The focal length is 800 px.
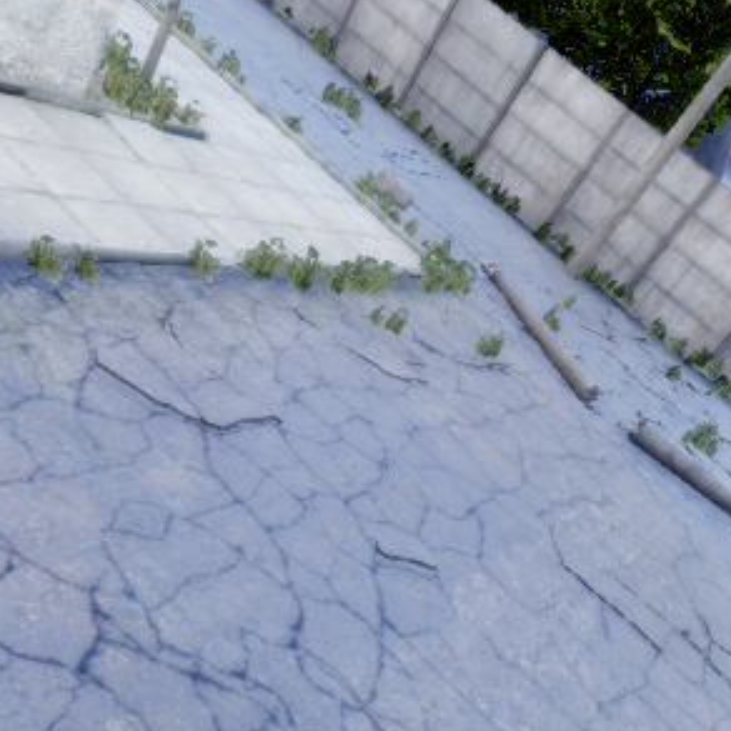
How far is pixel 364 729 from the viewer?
15.8 ft

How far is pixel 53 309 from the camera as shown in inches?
272

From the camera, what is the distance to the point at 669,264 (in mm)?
21038

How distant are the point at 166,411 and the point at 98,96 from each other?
21.9 feet

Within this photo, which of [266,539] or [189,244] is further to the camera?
[189,244]

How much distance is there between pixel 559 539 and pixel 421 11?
1956 centimetres

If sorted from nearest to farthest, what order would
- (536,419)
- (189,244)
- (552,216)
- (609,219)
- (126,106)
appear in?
1. (189,244)
2. (536,419)
3. (126,106)
4. (609,219)
5. (552,216)

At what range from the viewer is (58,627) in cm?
435

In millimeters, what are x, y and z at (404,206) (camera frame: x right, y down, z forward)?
(778, -2819, 15602)

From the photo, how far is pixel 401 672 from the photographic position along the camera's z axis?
17.8 feet

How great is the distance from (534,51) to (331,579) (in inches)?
781

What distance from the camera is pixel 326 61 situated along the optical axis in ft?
81.7

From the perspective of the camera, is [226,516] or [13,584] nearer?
[13,584]

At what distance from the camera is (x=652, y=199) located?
2118 cm

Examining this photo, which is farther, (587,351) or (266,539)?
(587,351)

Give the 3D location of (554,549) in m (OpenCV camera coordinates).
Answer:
(2.03, 1.98, 8.22)

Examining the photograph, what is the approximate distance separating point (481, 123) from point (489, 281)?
30.8ft

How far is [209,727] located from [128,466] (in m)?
2.11

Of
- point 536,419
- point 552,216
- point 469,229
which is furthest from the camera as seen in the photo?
point 552,216

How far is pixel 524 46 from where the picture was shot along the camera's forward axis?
22.7 m

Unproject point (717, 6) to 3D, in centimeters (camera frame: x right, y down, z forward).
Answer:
(878, -867, 2104)

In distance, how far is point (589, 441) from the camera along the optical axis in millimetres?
11565

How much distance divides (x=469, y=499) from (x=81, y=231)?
4.61m
